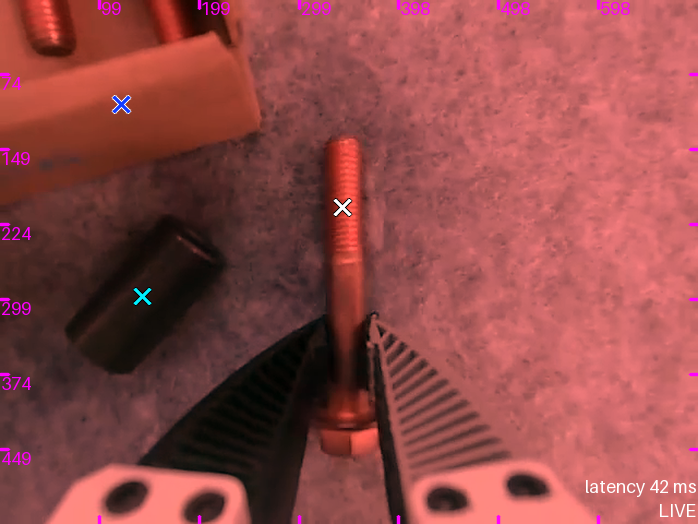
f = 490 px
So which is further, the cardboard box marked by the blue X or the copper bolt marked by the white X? The copper bolt
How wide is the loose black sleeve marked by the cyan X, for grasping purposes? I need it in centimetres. 1.8 centimetres
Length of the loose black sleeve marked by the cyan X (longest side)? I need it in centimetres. 3.6 centimetres
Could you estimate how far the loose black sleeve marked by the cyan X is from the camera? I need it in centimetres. 10.7 centimetres
